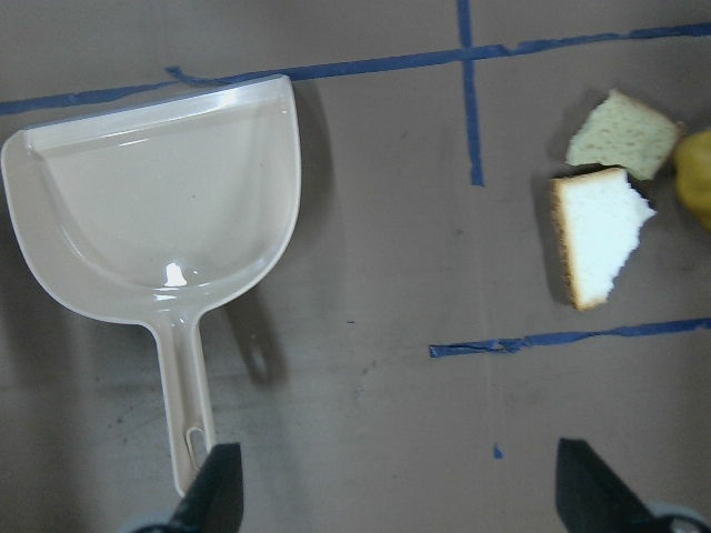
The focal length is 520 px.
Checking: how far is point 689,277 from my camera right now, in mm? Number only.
424
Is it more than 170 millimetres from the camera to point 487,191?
yep
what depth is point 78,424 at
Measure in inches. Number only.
17.5
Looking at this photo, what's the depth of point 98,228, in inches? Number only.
16.6
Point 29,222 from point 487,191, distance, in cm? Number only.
35.9
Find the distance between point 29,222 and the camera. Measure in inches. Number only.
15.7
